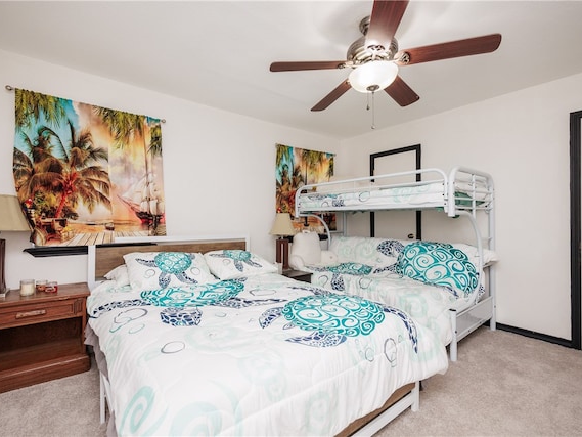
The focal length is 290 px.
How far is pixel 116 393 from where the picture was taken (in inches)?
42.3

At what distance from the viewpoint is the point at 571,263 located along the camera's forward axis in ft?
8.91

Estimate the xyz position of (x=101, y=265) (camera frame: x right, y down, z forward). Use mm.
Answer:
(-1640, 406, 2435)

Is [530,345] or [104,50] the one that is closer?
[104,50]

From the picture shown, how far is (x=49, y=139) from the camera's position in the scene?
2245 mm

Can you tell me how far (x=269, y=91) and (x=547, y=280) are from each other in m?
3.24

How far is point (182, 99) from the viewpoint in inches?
119

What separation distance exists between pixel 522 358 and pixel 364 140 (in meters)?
3.08

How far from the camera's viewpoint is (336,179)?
166 inches

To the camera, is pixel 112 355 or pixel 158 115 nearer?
pixel 112 355

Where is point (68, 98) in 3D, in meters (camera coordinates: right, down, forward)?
(-1.88, -1.01, 2.36)

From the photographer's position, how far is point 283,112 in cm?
339

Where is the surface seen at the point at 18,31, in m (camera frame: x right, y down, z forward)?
(-1.86, -1.28, 1.90)

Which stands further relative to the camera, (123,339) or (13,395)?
(13,395)

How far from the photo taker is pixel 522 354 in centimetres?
254

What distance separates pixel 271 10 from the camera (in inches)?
68.6

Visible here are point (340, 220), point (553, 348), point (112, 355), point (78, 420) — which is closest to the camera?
point (112, 355)

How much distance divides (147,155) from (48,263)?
4.04 feet

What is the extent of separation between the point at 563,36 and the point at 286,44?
1929mm

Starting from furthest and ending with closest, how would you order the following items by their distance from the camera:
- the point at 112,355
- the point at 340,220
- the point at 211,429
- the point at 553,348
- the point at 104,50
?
1. the point at 340,220
2. the point at 553,348
3. the point at 104,50
4. the point at 112,355
5. the point at 211,429

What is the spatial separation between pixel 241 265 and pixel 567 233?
2.99 meters

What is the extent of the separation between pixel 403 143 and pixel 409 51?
2.37 m

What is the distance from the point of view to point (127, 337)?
1304 mm
